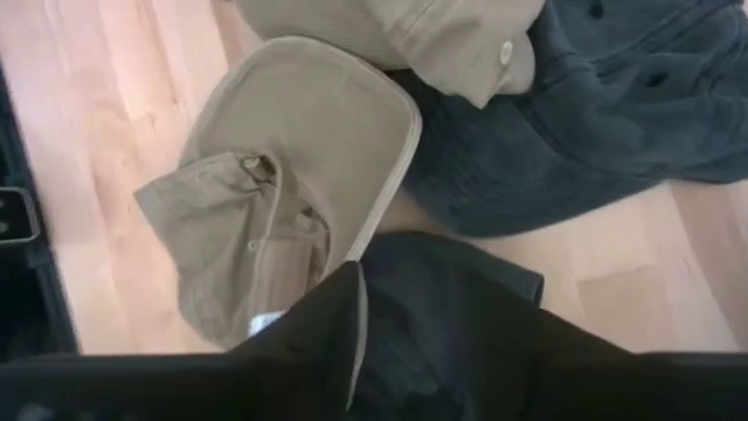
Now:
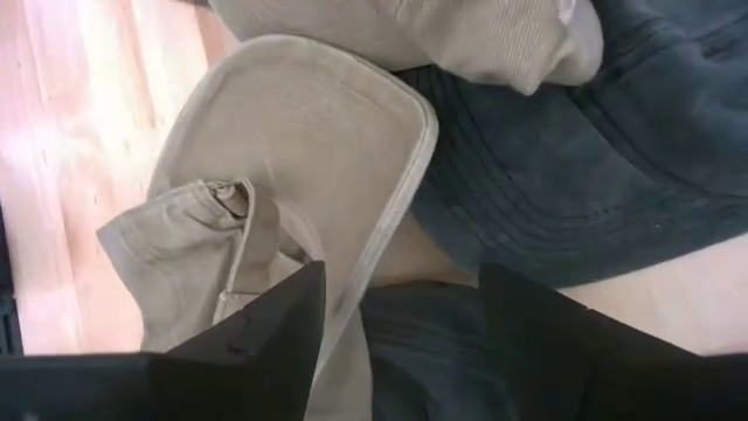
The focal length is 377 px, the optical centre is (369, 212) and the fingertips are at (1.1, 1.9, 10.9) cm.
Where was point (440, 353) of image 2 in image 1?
[417, 284]
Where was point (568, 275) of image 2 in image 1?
[510, 225]
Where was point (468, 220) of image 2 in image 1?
[440, 186]
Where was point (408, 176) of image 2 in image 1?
[403, 157]
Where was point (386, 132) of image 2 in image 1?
[383, 121]
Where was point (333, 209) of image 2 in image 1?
[341, 179]
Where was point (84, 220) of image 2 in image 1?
[113, 182]
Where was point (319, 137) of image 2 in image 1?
[329, 121]
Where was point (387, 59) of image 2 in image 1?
[381, 61]
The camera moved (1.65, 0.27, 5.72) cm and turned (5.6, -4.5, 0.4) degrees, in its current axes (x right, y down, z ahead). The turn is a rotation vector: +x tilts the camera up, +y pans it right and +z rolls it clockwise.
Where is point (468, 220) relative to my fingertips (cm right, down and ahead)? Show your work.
Same point in image 1: (440, 186)
Lens distortion: small
Corrected for the turn = (440, 186) rotated by (-5.6, 4.5, -0.4) degrees = (471, 222)
Shift in x = 471 − 468 = 3 px, too small to triangulate
Depth by eye ≈ 15.7 cm
Right of the camera = (x − centre x) × depth / focal length = (468 − 369) × 15.7 / 377 = 4.1 cm
Down from the camera = (y − centre y) × depth / focal length = (220 − 212) × 15.7 / 377 = 0.3 cm
From the fingertips = (right, down, depth) − fingertips = (4.1, 0.3, 15.7) − (1.1, 1.9, 10.9) = (3.0, -1.6, 4.8) cm
Between the fingers? no
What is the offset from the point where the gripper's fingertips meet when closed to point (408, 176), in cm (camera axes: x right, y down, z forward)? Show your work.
Same point in image 1: (403, 157)
Lens distortion: small
Corrected for the turn = (403, 157) rotated by (-5.6, 4.5, -0.4) degrees = (432, 194)
Shift in x = 432 − 408 = 24 px
Pixels from centre = 432 − 369 = 63 px
Depth = (focal length × move right − pixels from centre × move ahead) / shift = (377 × 1.65 − 63 × 5.72) / 24 = (622.05 − 360.36) / 24 = 261.69 / 24 = 10.9 cm
Right of the camera = (x − centre x) × depth / focal length = (408 − 369) × 10.9 / 377 = 1.1 cm
Down from the camera = (y − centre y) × depth / focal length = (176 − 212) × 10.9 / 377 = -1.0 cm
From the fingertips = (right, down, depth) − fingertips = (1.1, -1.0, 10.9) − (1.1, 1.9, 10.9) = (0.0, -2.9, 0.0) cm
Between the fingers? no
